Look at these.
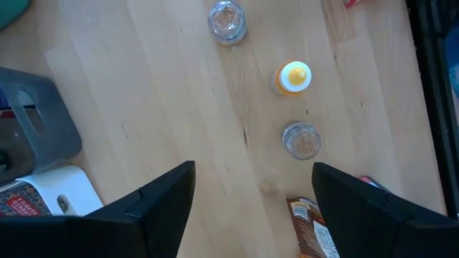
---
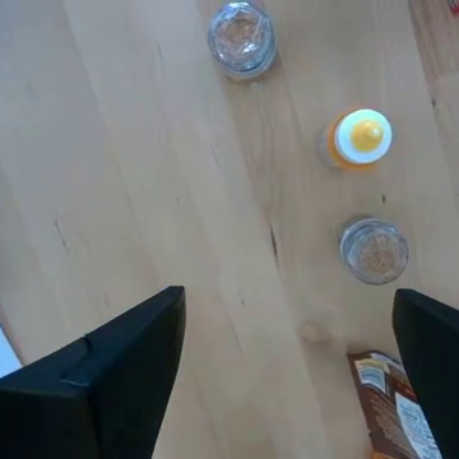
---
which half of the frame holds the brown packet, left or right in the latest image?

Right

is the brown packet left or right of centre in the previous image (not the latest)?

Right

